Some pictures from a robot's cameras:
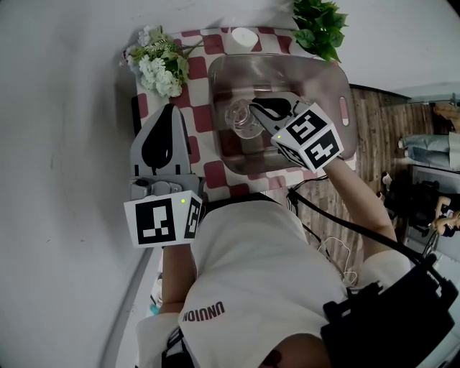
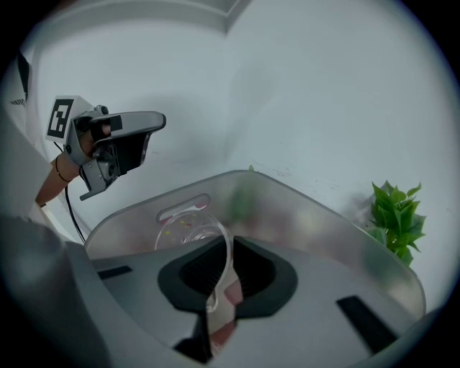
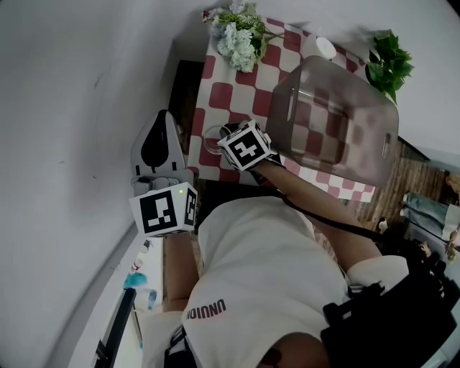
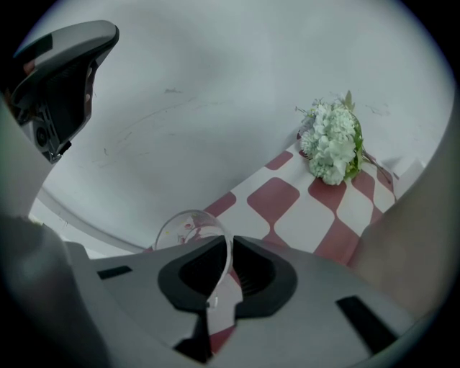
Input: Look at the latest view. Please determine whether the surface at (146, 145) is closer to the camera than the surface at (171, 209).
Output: Yes.
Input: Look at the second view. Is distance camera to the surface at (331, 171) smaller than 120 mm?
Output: No.
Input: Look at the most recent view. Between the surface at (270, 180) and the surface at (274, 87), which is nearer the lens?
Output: The surface at (270, 180).
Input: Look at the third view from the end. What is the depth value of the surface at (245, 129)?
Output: Around 481 mm.
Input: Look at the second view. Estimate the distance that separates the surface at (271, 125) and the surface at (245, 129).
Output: Around 144 mm.
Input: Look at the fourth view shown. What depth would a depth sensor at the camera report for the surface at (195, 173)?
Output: Around 378 mm.
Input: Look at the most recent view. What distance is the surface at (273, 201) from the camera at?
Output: Around 174 mm.
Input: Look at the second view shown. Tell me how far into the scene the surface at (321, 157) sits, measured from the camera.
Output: Around 266 mm.
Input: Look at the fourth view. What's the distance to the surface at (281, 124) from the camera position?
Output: Around 430 mm.
